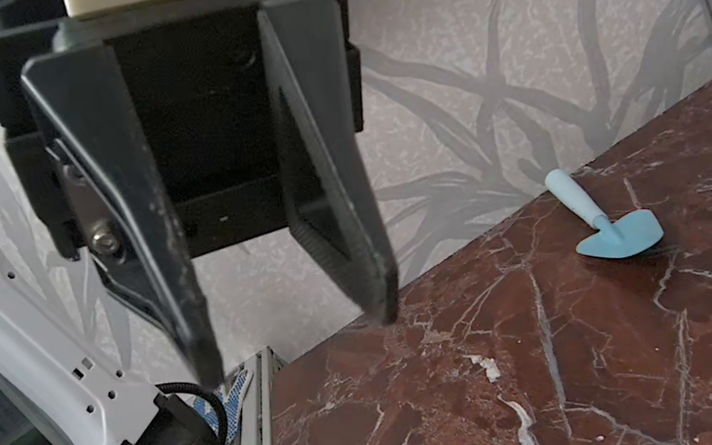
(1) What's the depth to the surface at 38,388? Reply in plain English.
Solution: The camera is separated from the surface at 38,388 by 405 mm.
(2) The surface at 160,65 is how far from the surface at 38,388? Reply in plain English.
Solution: The segment joining the surface at 38,388 and the surface at 160,65 has a length of 356 mm.
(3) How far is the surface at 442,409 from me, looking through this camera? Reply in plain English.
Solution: Looking through the camera, the surface at 442,409 is about 513 mm away.
